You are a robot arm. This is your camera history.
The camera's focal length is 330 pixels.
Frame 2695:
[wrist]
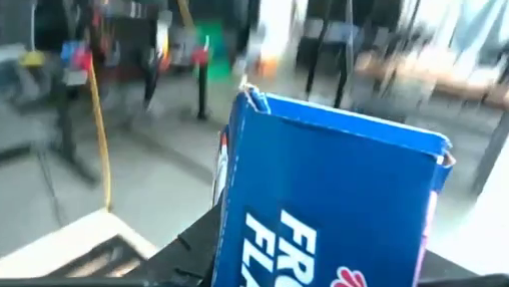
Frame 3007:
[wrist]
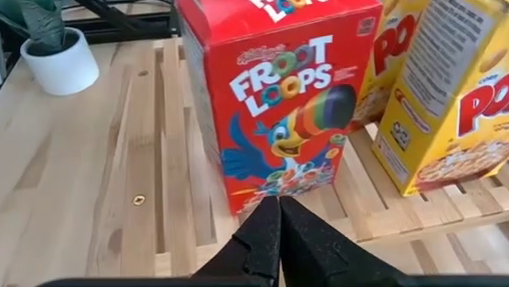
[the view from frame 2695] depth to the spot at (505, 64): 2.44 m
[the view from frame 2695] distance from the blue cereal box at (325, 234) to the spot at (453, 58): 3.45 m
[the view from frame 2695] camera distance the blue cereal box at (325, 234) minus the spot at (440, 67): -2.94 m
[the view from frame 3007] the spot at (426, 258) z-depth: 0.35 m
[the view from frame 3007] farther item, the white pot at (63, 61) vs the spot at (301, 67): The white pot at (63, 61)
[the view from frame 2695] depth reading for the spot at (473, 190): 2.51 m
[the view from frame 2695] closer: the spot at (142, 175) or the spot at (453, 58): The spot at (142, 175)
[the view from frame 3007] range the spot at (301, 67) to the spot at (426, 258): 0.31 m
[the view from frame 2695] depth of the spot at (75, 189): 2.04 m
